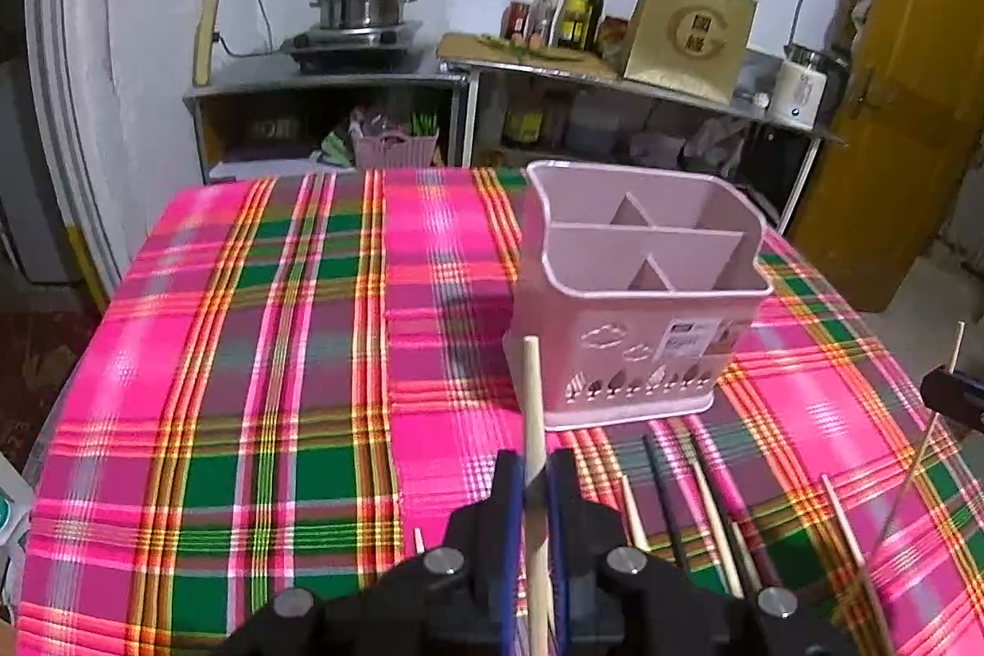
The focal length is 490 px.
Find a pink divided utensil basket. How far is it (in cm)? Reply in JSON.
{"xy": [641, 300], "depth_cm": 25.3}
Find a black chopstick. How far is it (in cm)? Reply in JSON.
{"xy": [663, 498], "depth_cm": 28.2}
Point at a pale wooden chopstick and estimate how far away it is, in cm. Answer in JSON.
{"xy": [531, 395], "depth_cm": 14.5}
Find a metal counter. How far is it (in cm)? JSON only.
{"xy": [348, 80], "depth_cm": 95.8}
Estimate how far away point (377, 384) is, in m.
0.317
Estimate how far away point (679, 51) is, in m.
1.031
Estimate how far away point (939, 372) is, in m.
0.166
